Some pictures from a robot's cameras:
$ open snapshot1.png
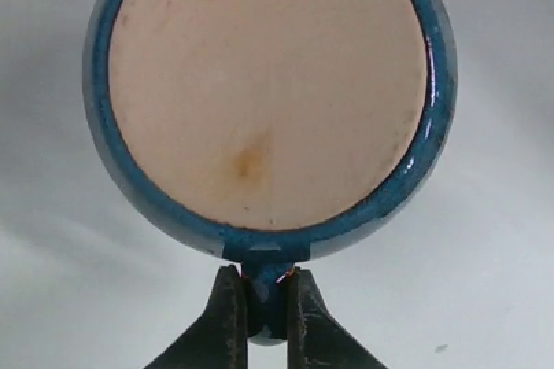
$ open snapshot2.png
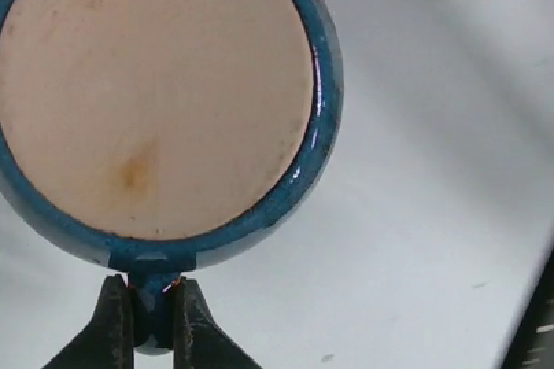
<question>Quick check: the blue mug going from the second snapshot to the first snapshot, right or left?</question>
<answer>right</answer>
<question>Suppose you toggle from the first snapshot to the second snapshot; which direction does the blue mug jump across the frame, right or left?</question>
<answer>left</answer>
